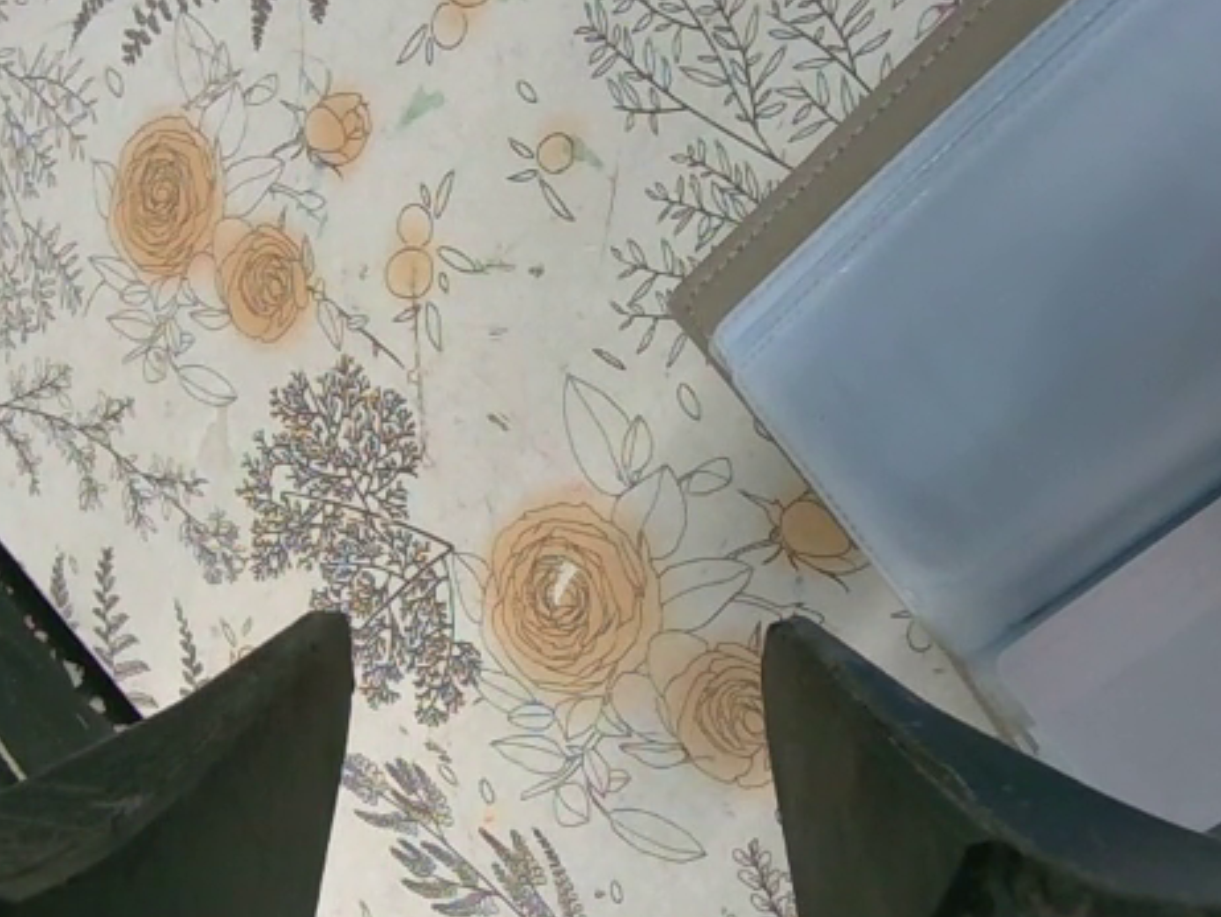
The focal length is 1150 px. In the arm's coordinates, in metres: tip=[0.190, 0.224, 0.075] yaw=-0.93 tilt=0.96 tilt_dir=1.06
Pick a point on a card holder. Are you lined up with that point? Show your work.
Card holder: at (1190, 223)
Spot straight below the gripper: (757, 587)
Gap right in the picture ≈ 0.070 m
Gap up in the picture ≈ 0.056 m
Picture right, in the arm's axes = (cos(yaw), sin(yaw)) = (cos(-0.93), sin(-0.93)) = (0.598, -0.802)
Picture up, in the arm's axes = (-sin(yaw), cos(yaw)) = (0.802, 0.598)
Move = gap right × picture right + gap up × picture up = 0.070 × (0.598, -0.802) + 0.056 × (0.802, 0.598) = (0.087, -0.023) m
New position = tip + move = (0.190, 0.224) + (0.087, -0.023) = (0.277, 0.201) m
Distance to move = √(0.087² + (-0.023)²) = 0.090 m
Lined up (within 0.02 m)? 0.090 ≥ 0.02, so no
